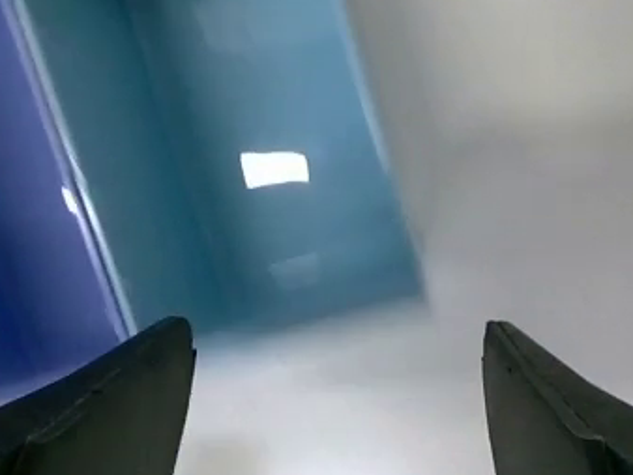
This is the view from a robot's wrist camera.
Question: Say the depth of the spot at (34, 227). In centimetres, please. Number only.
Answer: 25.6

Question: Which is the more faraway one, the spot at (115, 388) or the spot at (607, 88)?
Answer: spot at (607, 88)

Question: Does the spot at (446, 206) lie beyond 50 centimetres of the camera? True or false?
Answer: false

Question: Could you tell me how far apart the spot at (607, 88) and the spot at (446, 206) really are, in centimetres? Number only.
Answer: 6.2

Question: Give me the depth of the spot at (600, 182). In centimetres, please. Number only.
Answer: 22.9

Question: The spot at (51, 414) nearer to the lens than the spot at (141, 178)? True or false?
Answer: true

